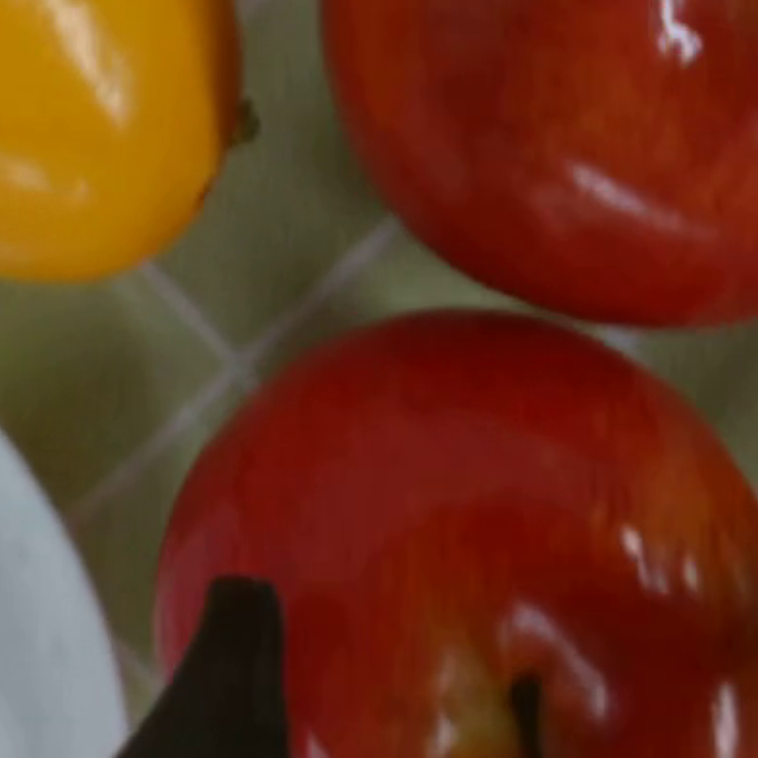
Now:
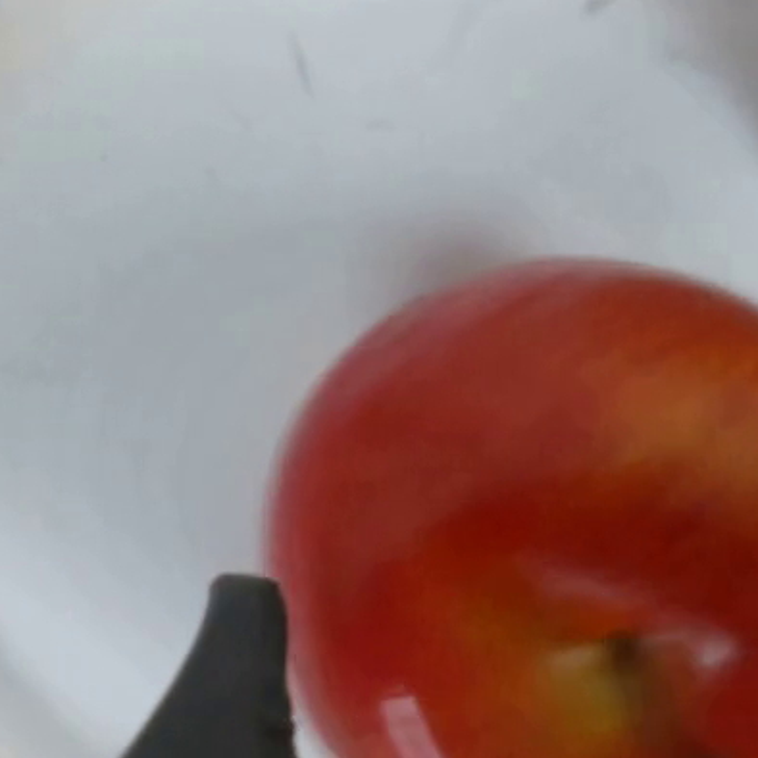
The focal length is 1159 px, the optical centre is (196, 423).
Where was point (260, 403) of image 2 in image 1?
out of view
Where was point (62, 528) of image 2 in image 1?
out of view
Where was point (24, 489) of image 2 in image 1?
out of view
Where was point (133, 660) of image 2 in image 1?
out of view
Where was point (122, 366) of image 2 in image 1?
out of view
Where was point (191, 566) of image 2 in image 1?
out of view
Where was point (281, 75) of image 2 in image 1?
out of view
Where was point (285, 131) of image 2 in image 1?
out of view
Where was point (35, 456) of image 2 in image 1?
out of view
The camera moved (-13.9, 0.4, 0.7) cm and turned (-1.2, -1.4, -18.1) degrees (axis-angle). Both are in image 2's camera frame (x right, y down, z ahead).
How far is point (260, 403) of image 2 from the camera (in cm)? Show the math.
In image 1: out of view, so can't triangulate
Estimated depth ≈ 19.5 cm
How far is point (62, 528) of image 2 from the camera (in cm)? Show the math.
In image 1: out of view, so can't triangulate
Estimated depth ≈ 20.5 cm
